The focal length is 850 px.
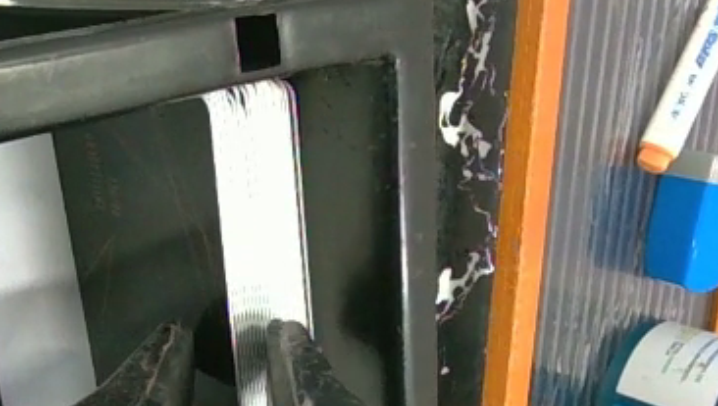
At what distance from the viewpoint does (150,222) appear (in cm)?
14.2

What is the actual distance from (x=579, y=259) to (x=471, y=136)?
0.223ft

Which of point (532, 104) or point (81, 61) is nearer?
point (81, 61)

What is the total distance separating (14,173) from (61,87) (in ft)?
0.236

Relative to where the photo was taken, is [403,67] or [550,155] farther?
[550,155]

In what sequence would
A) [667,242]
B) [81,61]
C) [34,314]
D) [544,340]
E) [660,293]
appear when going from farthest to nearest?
1. [660,293]
2. [667,242]
3. [544,340]
4. [34,314]
5. [81,61]

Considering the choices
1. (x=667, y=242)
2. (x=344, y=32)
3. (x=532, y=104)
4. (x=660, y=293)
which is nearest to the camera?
(x=344, y=32)

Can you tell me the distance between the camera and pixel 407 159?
0.438 ft

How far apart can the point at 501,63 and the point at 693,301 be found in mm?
166

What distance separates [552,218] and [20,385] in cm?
18.2

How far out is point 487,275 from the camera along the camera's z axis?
29.5 cm

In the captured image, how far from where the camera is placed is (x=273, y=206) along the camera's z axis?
13.2 centimetres

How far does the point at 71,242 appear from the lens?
0.164 metres

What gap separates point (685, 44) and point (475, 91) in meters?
0.104

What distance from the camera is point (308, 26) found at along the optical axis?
0.375 ft

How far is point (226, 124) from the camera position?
12.3cm

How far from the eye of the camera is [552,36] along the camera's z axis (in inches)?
10.15

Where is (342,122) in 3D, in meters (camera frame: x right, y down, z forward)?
(-0.003, -0.012, 0.133)

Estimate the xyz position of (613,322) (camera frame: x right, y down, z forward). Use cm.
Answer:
(9.7, 4.6, 33.8)

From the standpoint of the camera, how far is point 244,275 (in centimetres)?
13.1

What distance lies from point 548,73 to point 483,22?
0.027 meters

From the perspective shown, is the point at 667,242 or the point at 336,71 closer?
the point at 336,71

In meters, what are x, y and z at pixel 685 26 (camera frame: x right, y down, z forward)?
(0.119, -0.065, 0.330)
